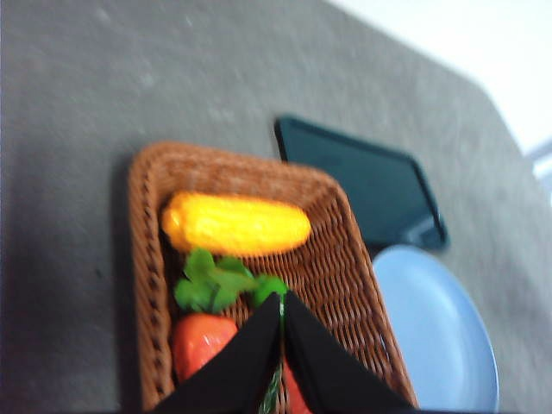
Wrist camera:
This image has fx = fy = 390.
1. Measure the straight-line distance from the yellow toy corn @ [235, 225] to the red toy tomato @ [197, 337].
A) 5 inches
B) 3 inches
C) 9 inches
B)
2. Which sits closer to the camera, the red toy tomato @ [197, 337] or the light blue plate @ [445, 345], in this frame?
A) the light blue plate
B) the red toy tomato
B)
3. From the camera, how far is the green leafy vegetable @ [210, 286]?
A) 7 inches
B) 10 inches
B)
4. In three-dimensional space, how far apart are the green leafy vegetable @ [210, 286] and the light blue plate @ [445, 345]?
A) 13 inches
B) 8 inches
A)
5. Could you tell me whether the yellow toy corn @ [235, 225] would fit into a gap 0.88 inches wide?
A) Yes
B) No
B)
